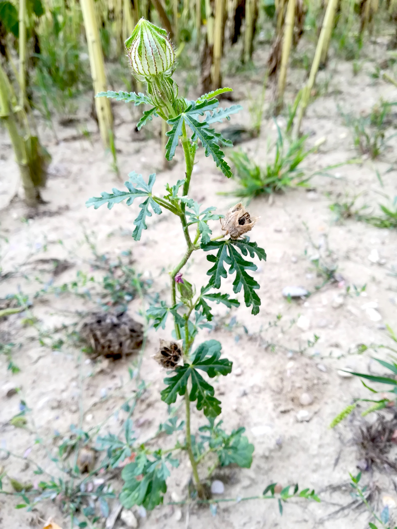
[request] Give me the width of the brown seed pod located at (238,221), please. In mm, please.
[reply] 16 millimeters.
[request] Check whether the width of the small weed seedling located at (183,292) is under 60 millimeters.
[reply] No.
[request] What's the distance to the small weed seedling located at (183,292) from the camera position, in mm?
[reply] 269 millimeters.
[request] Before I go further, how long is the small weed seedling located at (183,292), in mm?
[reply] 282 millimeters.
[request] How far into the scene is the green plant stem located at (190,450), counting from the camera, in mm?
[reply] 312 millimeters.
